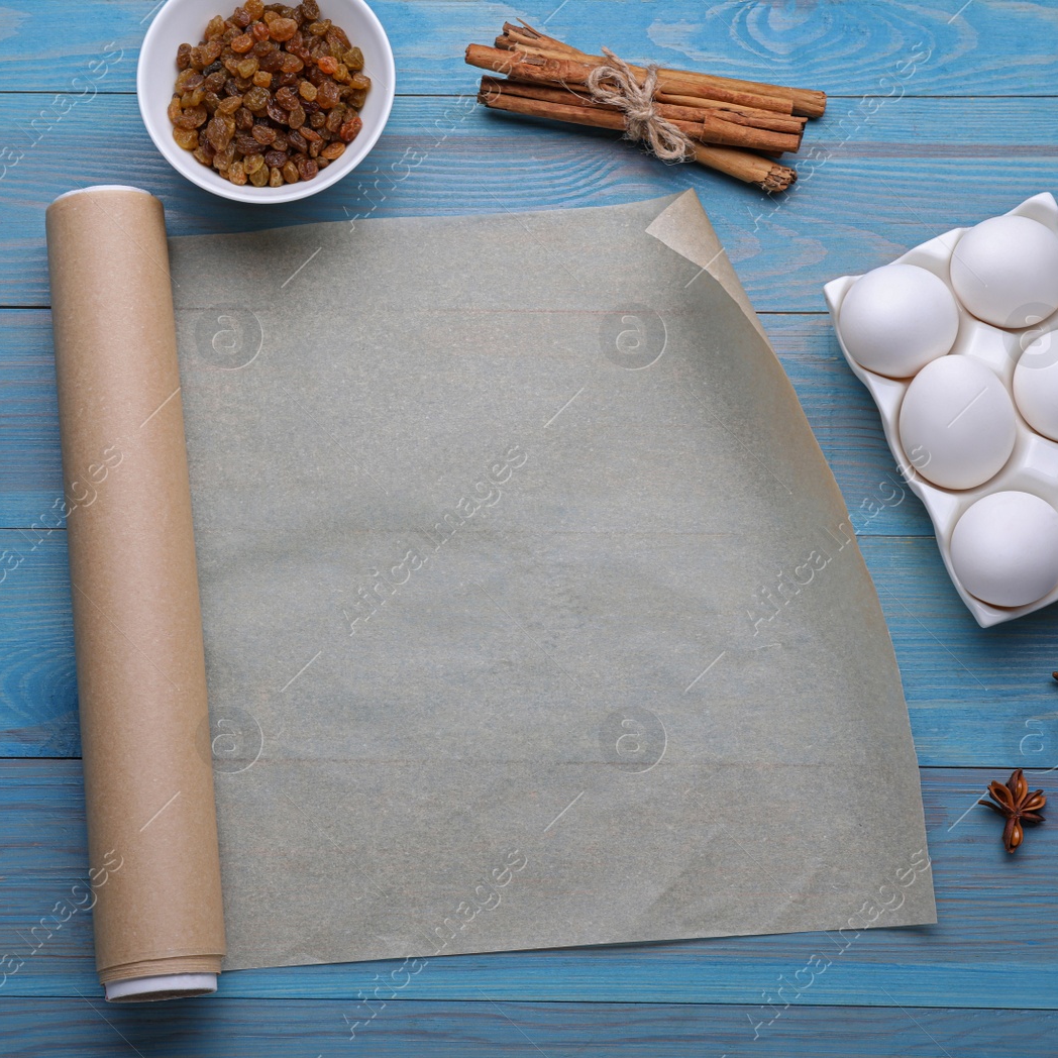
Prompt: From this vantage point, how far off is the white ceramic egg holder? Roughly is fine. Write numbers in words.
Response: Forty-seven centimetres.

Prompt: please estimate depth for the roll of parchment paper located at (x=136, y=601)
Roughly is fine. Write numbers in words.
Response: Forty-three centimetres.

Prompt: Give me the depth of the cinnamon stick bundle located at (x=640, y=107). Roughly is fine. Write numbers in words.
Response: Forty-eight centimetres.

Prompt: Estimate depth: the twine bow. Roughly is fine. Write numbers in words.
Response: Forty-eight centimetres.

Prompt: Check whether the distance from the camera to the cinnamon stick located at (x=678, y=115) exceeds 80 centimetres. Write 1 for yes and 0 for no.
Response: 0

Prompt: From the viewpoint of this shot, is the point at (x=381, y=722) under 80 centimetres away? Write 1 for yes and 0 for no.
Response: 1

